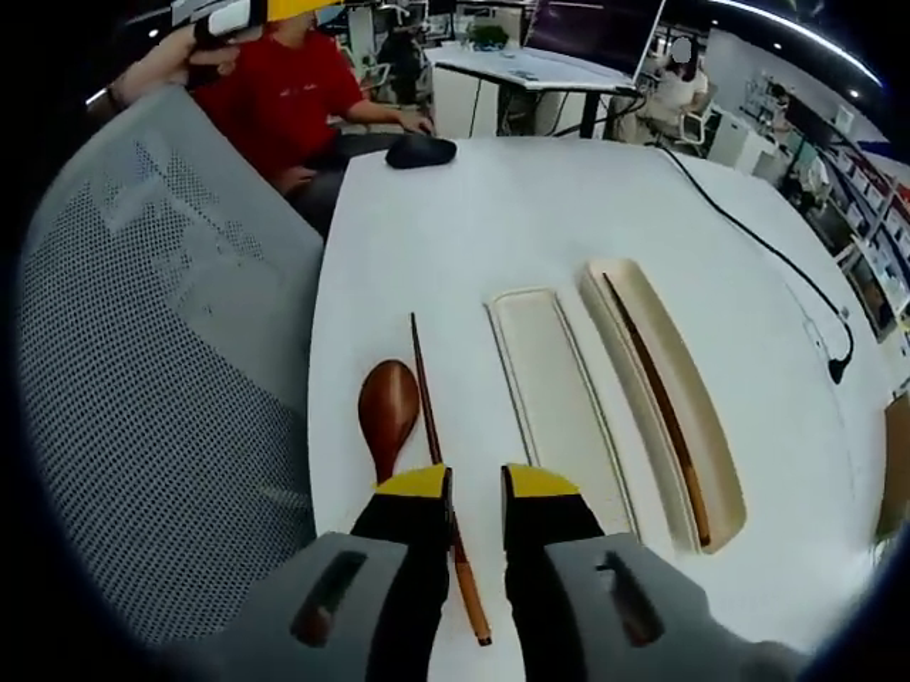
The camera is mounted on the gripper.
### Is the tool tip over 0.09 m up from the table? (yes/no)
no

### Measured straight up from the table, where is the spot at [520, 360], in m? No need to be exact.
0.00 m

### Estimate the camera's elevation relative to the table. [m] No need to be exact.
0.19 m

